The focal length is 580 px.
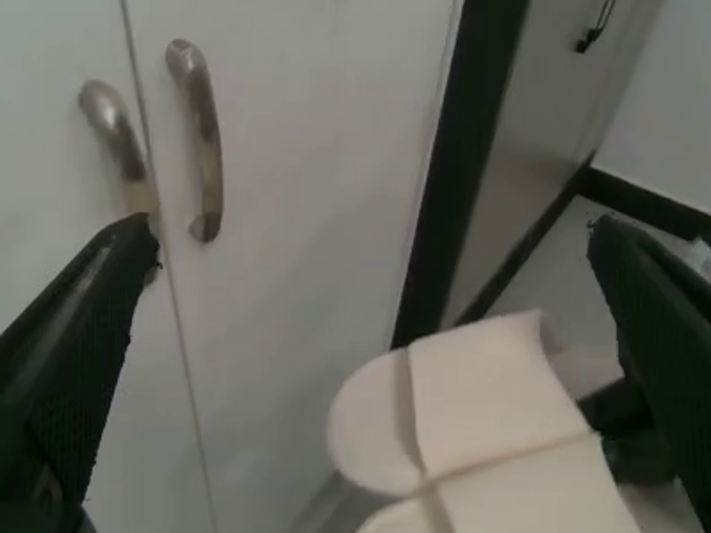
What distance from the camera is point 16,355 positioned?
8.6cm

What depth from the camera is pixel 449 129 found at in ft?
1.809

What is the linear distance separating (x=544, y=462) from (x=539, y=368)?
54mm

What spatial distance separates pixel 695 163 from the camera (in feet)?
3.421

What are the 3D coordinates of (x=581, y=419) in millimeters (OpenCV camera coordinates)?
(118, 80, 310)

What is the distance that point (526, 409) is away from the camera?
31.9cm

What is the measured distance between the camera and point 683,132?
3.376 ft

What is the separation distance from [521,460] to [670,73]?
36.25 inches

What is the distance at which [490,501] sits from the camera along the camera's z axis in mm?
292

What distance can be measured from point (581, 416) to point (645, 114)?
902mm

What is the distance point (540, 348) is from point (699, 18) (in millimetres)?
845

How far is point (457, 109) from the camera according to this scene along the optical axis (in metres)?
0.541

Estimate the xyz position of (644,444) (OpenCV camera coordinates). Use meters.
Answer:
(0.145, 0.090, 0.300)

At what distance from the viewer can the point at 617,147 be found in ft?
3.626

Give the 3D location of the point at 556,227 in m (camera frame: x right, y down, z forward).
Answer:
(0.387, -0.076, 1.136)

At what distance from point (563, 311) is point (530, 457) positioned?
761mm

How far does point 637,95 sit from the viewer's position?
1.037 meters
